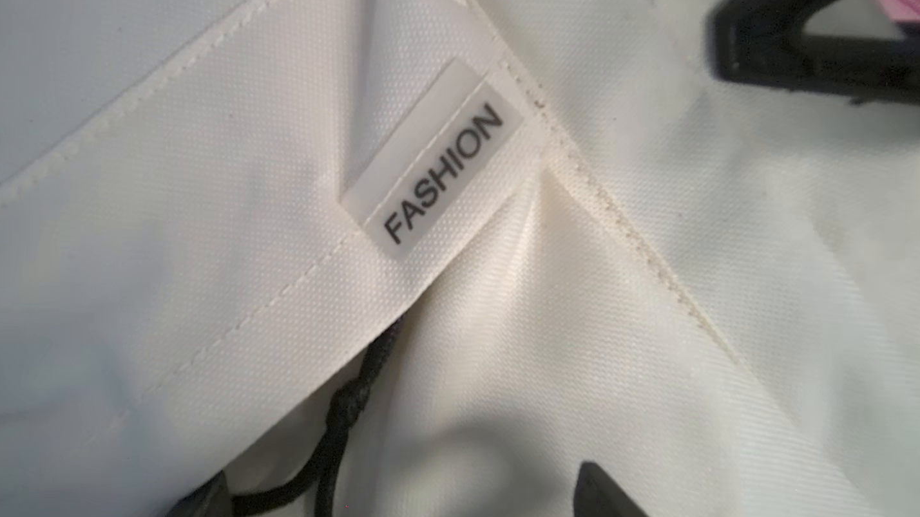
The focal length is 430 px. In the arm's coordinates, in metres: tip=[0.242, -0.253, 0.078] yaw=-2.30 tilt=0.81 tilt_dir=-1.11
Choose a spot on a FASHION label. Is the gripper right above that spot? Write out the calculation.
FASHION label: pixel (438, 179)
Spot straight below the gripper: (396, 455)
Error right in the picture ≈ -0.001 m
Error up in the picture ≈ 0.053 m
Picture right, in the arm's axes = (cos(yaw), sin(yaw)) = (cos(-2.30), sin(-2.30)) = (-0.666, -0.746)
Picture up, in the arm's axes = (-sin(yaw), cos(yaw)) = (0.746, -0.666)
Move = error right × picture right + error up × picture up = -0.001 × (-0.666, -0.746) + 0.053 × (0.746, -0.666) = (0.040, -0.035) m
New position = tip + move = (0.242, -0.253) + (0.040, -0.035) = (0.282, -0.288) m
Distance to move = √(0.040² + (-0.035)²) = 0.053 m
Lined up (within 0.02 m)? 0.053 ≥ 0.02, so no
